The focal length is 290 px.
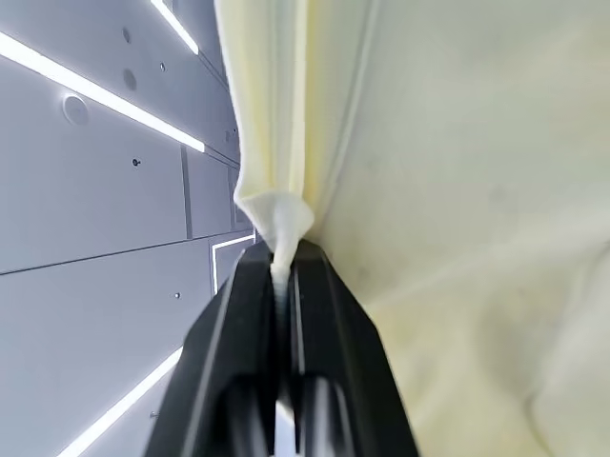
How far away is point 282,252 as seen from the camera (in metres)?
0.071

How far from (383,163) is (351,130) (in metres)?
0.015

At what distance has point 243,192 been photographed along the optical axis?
8.1 centimetres

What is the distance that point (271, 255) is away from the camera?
0.242 ft

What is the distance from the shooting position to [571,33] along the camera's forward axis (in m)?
0.123

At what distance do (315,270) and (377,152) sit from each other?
4.7 cm

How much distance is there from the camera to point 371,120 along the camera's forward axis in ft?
0.292

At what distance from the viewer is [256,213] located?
2.92 inches

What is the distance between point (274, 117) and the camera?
7.8 cm

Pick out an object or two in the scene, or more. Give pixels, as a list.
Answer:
- T-shirt (457, 190)

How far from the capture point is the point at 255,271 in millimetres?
66

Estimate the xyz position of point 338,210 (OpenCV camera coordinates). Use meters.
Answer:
(0.012, -0.009, 0.089)

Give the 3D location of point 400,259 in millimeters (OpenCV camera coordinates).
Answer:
(34, 7, 98)
